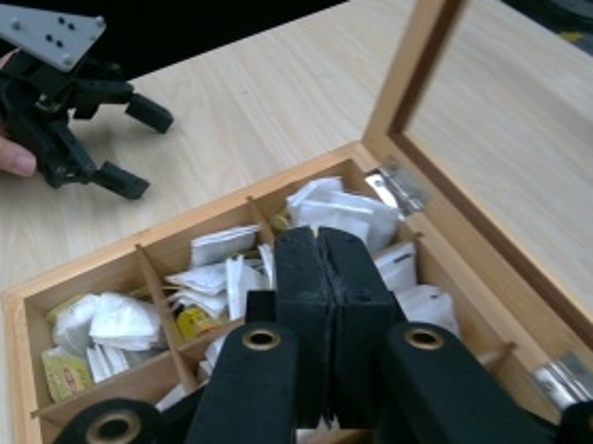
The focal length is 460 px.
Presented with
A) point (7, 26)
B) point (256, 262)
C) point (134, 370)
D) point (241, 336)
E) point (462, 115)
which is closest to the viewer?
point (241, 336)

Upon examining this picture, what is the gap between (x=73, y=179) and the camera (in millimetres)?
343

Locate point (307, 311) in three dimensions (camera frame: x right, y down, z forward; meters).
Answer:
(0.002, 0.016, 0.082)

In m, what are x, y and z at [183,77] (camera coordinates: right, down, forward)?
(-0.118, -0.152, 0.482)

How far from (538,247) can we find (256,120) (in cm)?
25.5

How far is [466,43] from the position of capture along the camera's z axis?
0.471m

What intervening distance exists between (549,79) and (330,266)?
0.419 m

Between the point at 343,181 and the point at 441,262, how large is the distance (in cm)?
8.4

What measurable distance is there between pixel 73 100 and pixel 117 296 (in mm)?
197

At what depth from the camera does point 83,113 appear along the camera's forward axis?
40.4cm

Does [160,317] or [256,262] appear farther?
[256,262]

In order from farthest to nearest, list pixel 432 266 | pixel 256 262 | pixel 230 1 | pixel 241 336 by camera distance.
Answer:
pixel 230 1 → pixel 256 262 → pixel 432 266 → pixel 241 336

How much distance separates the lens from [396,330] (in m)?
0.076

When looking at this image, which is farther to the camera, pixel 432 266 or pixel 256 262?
pixel 256 262

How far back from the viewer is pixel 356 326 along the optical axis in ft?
0.267

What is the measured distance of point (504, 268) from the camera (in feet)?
0.722

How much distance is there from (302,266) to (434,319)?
16.0 cm

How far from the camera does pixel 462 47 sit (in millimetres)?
468

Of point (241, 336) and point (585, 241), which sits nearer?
point (241, 336)

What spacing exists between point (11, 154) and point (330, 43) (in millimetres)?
326

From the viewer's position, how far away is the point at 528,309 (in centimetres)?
21.2

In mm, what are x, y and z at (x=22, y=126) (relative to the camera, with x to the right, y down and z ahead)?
(-200, -70, 327)

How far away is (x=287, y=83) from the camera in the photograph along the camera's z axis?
459mm
